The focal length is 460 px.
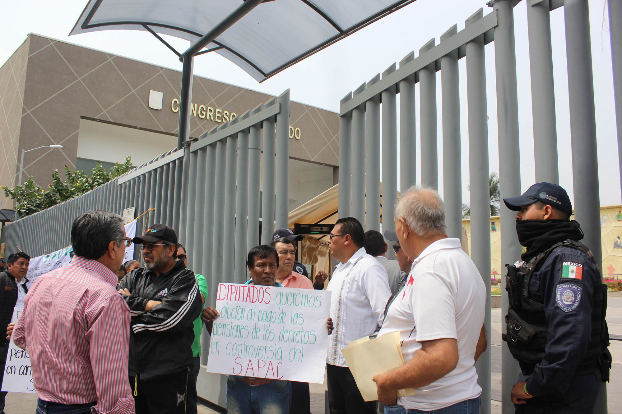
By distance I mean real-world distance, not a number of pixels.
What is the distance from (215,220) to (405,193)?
395 centimetres

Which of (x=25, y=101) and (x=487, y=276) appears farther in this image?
(x=25, y=101)

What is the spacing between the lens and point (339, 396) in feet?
11.4

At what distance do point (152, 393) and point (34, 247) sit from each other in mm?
12871

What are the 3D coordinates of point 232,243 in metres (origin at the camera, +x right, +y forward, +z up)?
(-0.94, 5.59, -0.43)

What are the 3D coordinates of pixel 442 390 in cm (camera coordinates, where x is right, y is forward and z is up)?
(57, 201, -80)

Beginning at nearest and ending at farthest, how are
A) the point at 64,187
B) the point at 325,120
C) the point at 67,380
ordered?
the point at 67,380 < the point at 64,187 < the point at 325,120

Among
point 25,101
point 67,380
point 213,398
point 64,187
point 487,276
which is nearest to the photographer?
point 67,380

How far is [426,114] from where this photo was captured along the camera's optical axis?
3.81m

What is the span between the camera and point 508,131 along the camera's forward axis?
10.7ft

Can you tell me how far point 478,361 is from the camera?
3.27m

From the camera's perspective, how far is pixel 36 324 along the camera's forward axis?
2.24 meters

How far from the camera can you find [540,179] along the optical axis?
3.03 metres

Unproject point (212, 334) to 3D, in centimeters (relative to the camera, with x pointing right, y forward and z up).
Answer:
(-71, 334, -91)

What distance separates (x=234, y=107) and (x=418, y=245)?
3004 cm

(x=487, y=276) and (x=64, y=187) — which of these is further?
(x=64, y=187)

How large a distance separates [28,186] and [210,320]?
2043 cm

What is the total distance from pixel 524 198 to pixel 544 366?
870 millimetres

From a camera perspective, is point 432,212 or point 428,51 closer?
point 432,212

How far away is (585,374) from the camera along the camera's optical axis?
7.57 feet

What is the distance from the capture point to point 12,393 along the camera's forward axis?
20.8 ft

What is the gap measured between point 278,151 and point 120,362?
3138 mm

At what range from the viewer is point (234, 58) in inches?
279
